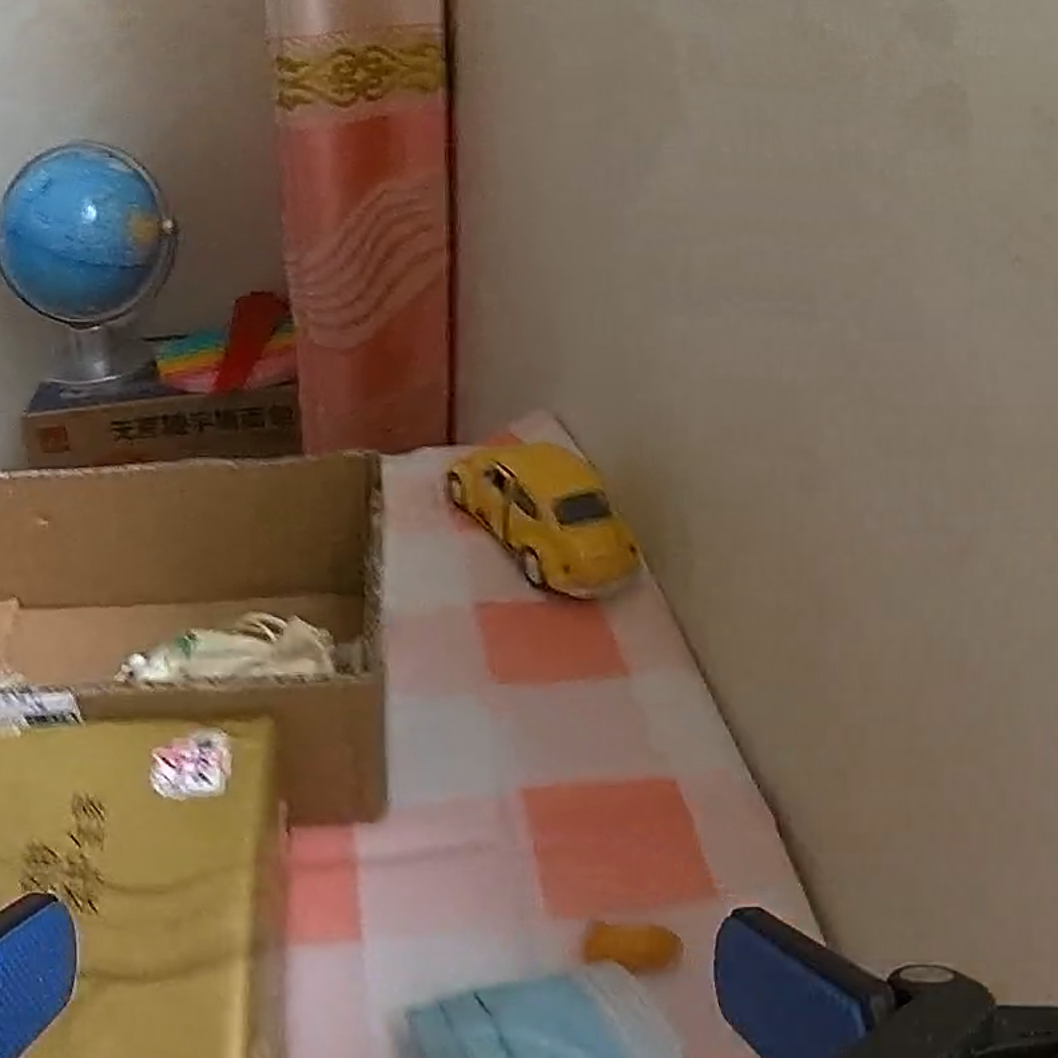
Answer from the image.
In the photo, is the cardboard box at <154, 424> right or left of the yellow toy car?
left
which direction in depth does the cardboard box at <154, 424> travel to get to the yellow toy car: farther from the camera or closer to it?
closer
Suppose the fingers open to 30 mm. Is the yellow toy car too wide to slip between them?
yes
